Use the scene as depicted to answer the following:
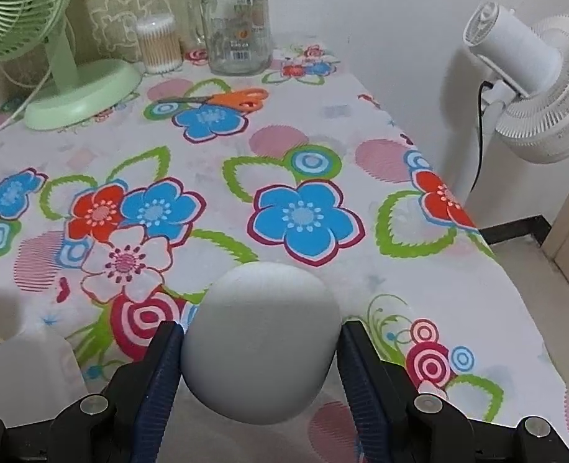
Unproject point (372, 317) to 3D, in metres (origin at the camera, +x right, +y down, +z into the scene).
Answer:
(0.051, 0.050, 0.215)

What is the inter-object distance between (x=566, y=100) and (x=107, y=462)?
25.21 inches

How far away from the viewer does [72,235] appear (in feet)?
0.88

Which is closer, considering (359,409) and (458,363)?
(359,409)

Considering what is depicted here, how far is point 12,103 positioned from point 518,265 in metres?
1.42

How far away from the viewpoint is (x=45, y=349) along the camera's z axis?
113 millimetres

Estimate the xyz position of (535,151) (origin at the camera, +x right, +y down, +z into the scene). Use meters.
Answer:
(0.410, -0.128, 0.514)

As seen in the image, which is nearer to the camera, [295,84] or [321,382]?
[321,382]

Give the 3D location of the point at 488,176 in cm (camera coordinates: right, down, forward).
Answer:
(56.1, -15.1, 93.6)

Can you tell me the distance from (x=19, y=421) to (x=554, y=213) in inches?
56.44

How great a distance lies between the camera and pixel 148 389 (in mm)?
81

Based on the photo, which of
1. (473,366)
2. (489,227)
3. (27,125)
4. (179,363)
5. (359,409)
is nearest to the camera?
(359,409)

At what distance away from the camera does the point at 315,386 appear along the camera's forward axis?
104mm

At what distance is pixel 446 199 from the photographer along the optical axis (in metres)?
0.28

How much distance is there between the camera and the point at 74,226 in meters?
0.27

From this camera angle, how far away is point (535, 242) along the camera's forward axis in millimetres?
1180

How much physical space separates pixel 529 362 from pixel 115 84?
50.8cm

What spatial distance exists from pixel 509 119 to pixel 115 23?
0.65m

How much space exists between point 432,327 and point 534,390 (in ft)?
0.25

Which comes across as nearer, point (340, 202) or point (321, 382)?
point (321, 382)

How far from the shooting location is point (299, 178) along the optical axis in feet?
1.00

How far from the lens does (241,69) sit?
43.9 cm

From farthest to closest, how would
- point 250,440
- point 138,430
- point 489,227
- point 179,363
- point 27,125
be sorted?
point 489,227, point 27,125, point 250,440, point 179,363, point 138,430
